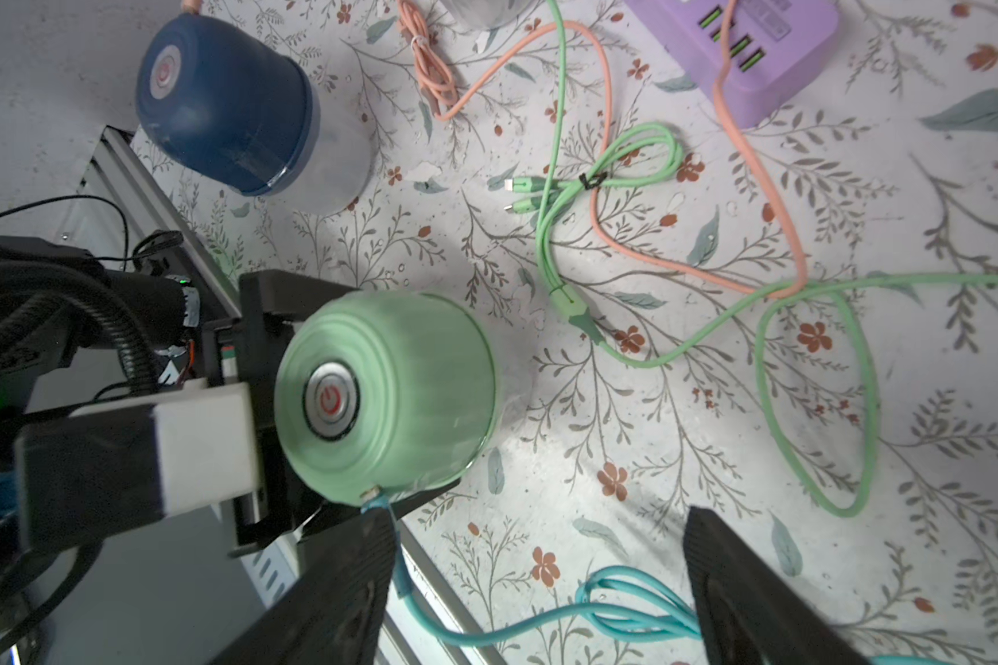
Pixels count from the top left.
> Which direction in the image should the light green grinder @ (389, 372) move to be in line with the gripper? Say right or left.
right
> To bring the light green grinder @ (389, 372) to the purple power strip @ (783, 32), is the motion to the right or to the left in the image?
right
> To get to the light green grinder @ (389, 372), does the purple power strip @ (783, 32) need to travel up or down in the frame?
down
